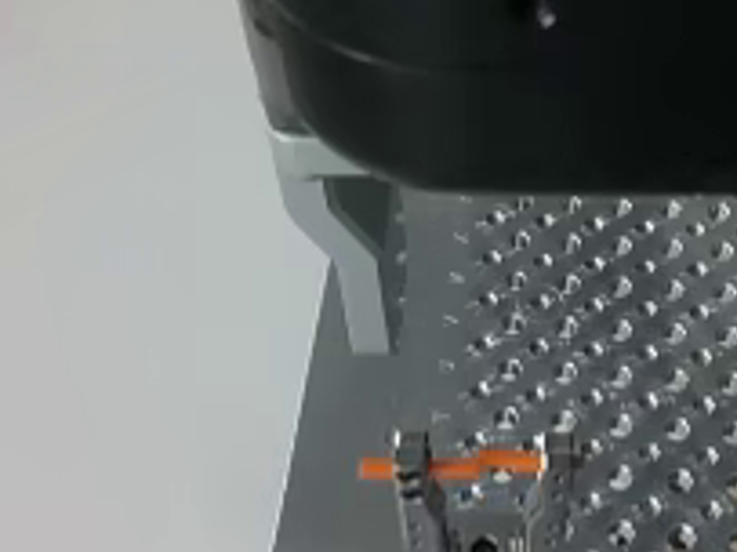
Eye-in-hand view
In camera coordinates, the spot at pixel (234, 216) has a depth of 18.6 in.
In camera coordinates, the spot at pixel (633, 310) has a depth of 16.0 in.
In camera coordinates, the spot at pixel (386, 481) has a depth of 14.8 in.
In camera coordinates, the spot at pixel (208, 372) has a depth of 16.7 in.
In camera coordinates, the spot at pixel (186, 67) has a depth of 21.2 in.
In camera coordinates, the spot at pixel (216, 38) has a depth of 21.6 in.
